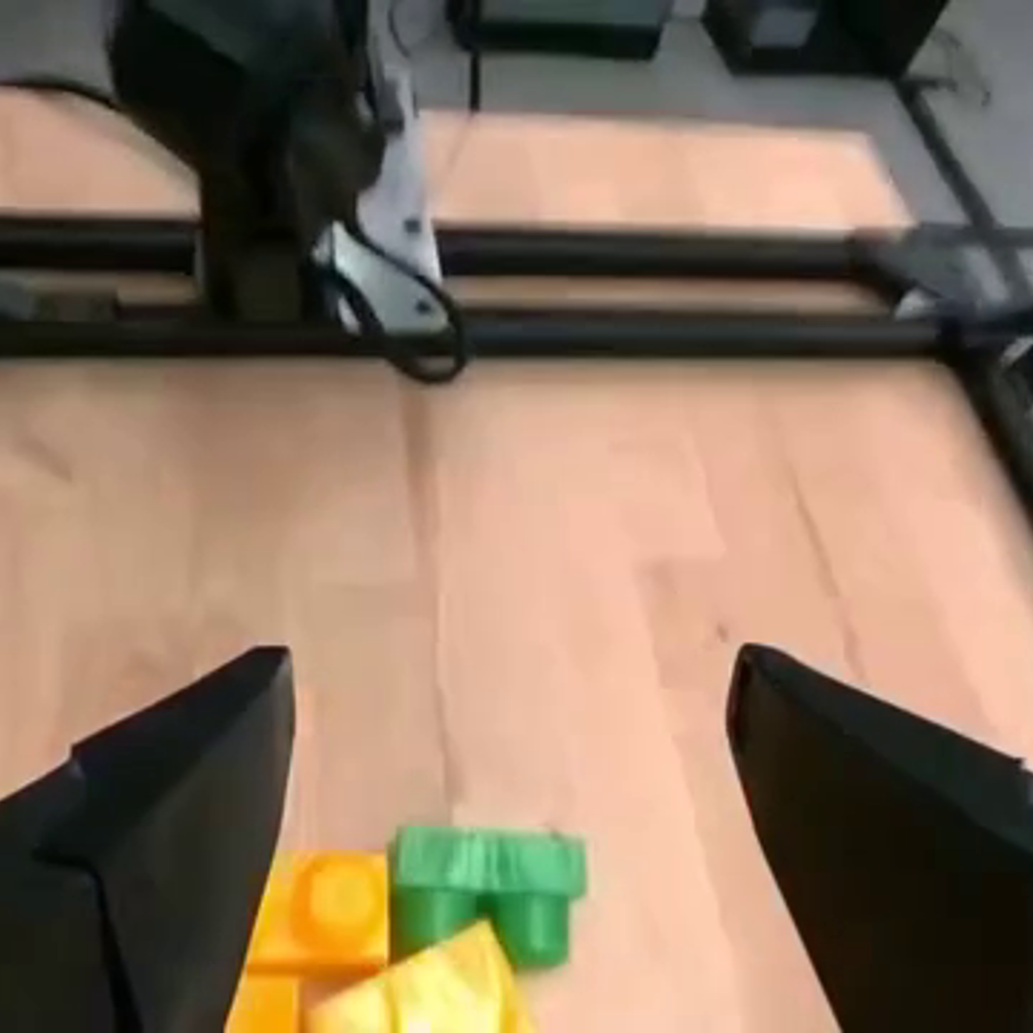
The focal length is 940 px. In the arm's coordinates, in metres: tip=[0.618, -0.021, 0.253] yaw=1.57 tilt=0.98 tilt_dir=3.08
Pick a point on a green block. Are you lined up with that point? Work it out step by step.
Green block: at (472, 873)
Where the gripper would land if lowered vertically: (405, 984)
Error right in the picture: about 0.021 m
Error up in the picture: about 0.033 m
Picture right, in the arm's axes = (cos(yaw), sin(yaw)) = (cos(1.57), sin(1.57)) = (0.001, 1.000)
Picture up, in the arm's axes = (-sin(yaw), cos(yaw)) = (-1.000, 0.001)
Move = error right * picture right + error up * picture up = 0.021 * (0.001, 1.000) + 0.033 * (-1.000, 0.001) = (-0.033, 0.021) m
New position = tip + move = (0.618, -0.021) + (-0.033, 0.021) = (0.585, 0.000) m
Distance to move = sqrt((-0.033)^2 + 0.021^2) = 0.039 m
Lined up (within 0.02 m)? 0.039 >= 0.02, so no
